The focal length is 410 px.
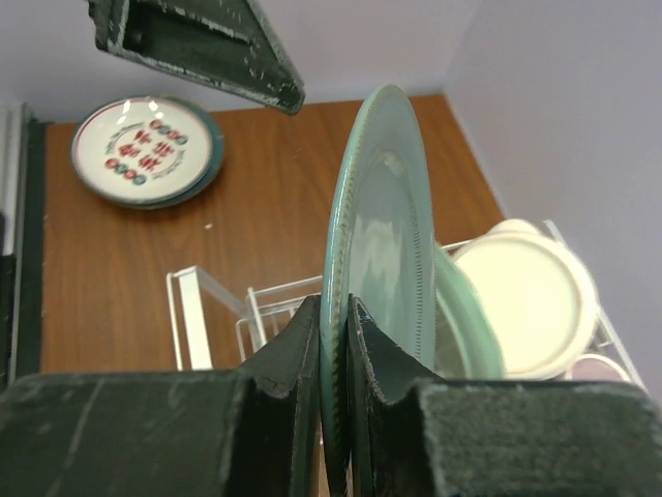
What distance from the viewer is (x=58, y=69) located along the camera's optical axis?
0.598 m

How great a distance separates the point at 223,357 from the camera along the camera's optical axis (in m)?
0.523

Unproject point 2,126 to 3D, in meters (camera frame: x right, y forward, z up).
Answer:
(-0.511, 0.610, 0.194)

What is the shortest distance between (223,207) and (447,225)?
358mm

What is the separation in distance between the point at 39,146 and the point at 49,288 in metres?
0.241

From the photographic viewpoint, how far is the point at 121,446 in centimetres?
3.1

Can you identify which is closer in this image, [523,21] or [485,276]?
[485,276]

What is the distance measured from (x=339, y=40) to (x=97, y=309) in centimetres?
55.3

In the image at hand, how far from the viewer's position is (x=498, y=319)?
47.4 cm

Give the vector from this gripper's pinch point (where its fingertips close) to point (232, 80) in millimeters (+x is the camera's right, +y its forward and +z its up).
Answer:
(-48, 39, 99)

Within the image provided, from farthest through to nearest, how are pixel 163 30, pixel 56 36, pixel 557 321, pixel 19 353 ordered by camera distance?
pixel 56 36, pixel 19 353, pixel 557 321, pixel 163 30

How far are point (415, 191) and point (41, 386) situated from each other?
0.225 metres

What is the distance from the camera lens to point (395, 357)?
0.088 meters

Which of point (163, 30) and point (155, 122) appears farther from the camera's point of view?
point (155, 122)

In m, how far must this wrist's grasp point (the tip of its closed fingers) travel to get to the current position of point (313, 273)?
0.447

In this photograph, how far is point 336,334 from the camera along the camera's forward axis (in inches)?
4.26

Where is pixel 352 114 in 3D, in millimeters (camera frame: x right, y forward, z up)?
(24, 743, 257)

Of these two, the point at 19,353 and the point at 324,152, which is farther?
the point at 324,152

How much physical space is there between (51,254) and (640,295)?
2.507 feet

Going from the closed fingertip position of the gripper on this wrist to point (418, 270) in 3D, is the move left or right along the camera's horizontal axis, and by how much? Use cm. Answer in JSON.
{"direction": "right", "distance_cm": 5.1}

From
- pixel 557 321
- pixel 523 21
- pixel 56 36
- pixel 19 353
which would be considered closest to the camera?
pixel 557 321

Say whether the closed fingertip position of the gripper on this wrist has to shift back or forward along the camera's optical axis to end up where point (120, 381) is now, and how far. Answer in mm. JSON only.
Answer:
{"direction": "back", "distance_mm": 116}

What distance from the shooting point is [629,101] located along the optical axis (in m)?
0.471

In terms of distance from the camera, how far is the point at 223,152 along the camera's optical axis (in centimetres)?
62.9

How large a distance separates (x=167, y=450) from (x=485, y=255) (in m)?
0.509

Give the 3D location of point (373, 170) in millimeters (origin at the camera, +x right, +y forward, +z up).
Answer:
(16, 189, 39)

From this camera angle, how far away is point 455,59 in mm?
769
